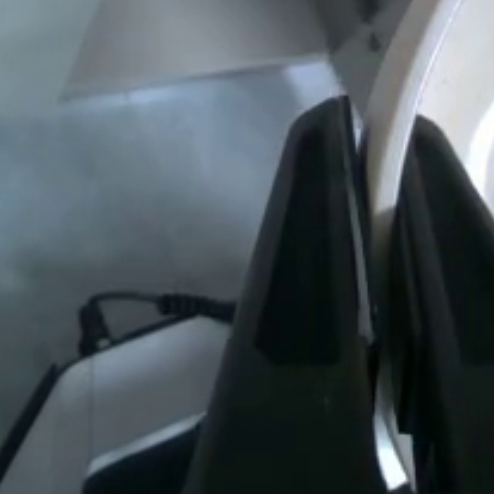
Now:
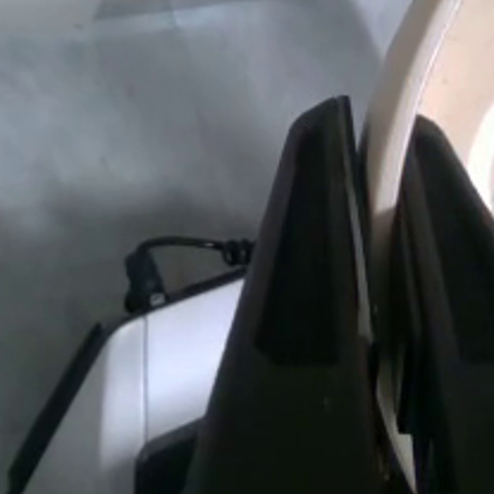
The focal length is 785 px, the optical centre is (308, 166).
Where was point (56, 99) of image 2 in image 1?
[26, 171]
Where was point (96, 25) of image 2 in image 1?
[61, 105]
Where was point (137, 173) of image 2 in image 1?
[96, 233]
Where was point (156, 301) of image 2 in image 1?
[102, 345]
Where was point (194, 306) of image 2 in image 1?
[134, 347]
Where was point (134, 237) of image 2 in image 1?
[87, 291]
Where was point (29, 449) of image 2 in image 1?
out of view
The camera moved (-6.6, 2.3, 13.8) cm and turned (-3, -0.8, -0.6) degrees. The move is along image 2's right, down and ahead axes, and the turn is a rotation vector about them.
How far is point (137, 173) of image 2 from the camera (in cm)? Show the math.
Match in image 1: (96, 233)
Lens distortion: small
With the camera's turn undone = (96, 233) rotated by (3, 0.8, 0.6) degrees = (108, 189)
Disparity in x = 108 - 137 = -29 px
Pixels from centre = 108 - 308 = -200 px
Depth = (focal length * move right - pixels from centre * move ahead) / disparity = (785 * (-6.6) - (-200) * 13.8) / (-29) = (-5181 - (-2760)) / (-29) = -2421 / (-29) = 83.5 cm
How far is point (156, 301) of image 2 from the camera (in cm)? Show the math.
Match in image 1: (102, 345)
Lens distortion: small
With the camera's turn undone = (102, 345) rotated by (3, 0.8, 0.6) degrees = (114, 300)
Disparity in x = 114 - 156 = -42 px
Pixels from centre = 114 - 308 = -194 px
Depth = (focal length * move right - pixels from centre * move ahead) / disparity = (785 * (-6.6) - (-194) * 13.8) / (-42) = (-5181 - (-2677.2)) / (-42) = -2503.8 / (-42) = 59.6 cm
